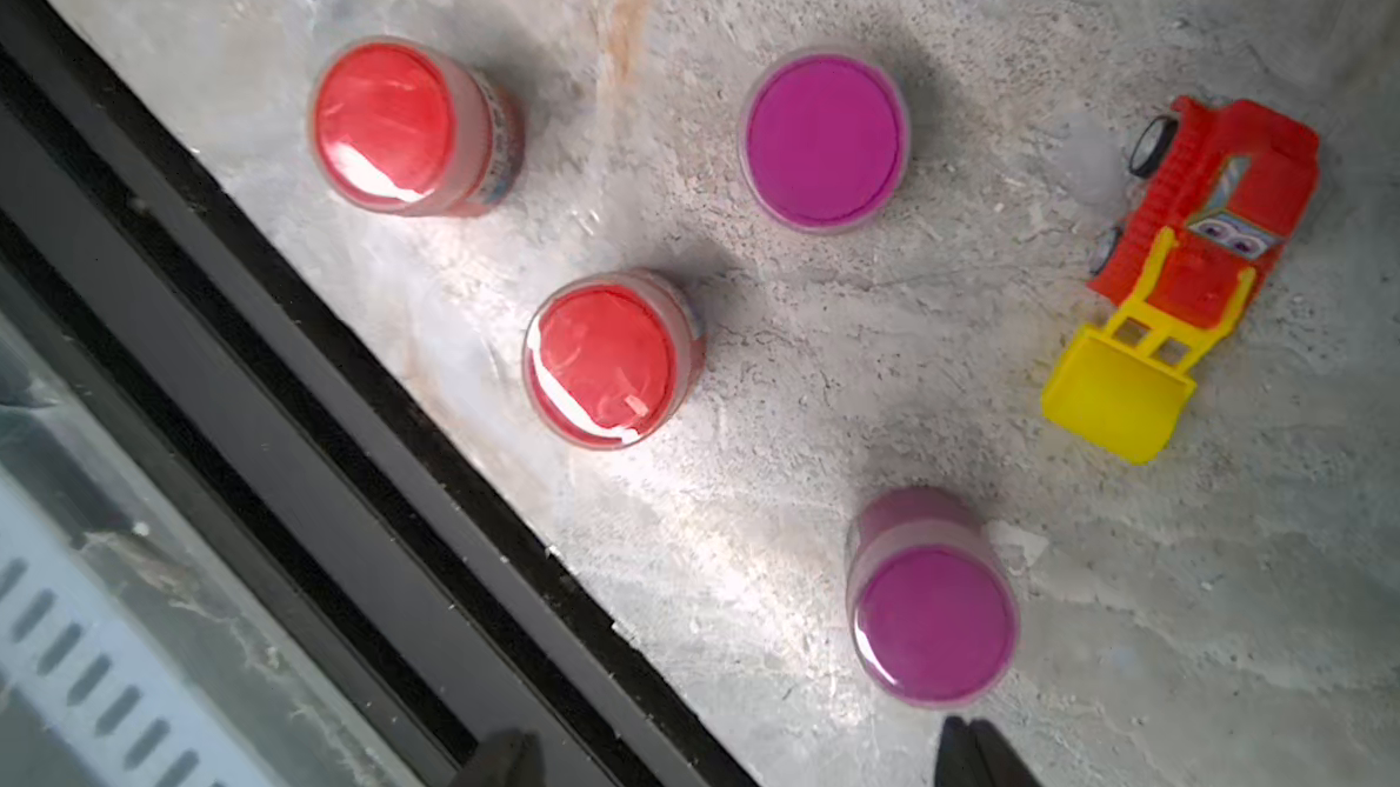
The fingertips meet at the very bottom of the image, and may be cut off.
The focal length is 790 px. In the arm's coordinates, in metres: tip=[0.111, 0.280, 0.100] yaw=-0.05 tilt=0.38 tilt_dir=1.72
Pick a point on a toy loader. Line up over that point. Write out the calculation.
Toy loader: pixel (1190, 260)
Spot straight below the gripper: (755, 508)
Gap right in the image ≈ 0.085 m
Gap up in the image ≈ 0.057 m
Image right, in the arm's axes = (cos(yaw), sin(yaw)) = (cos(-0.05), sin(-0.05)) = (0.999, -0.050)
Image up, in the arm's axes = (-sin(yaw), cos(yaw)) = (0.050, 0.999)
Move = gap right × image right + gap up × image up = 0.085 × (0.999, -0.050) + 0.057 × (0.050, 0.999) = (0.088, 0.053) m
Target = tip + move = (0.111, 0.280) + (0.088, 0.053) = (0.199, 0.333) m
Length of the move = √(0.088² + 0.053²) = 0.103 m
Lined up to begin with (within 0.02 m)? 0.103 ≥ 0.02, so no
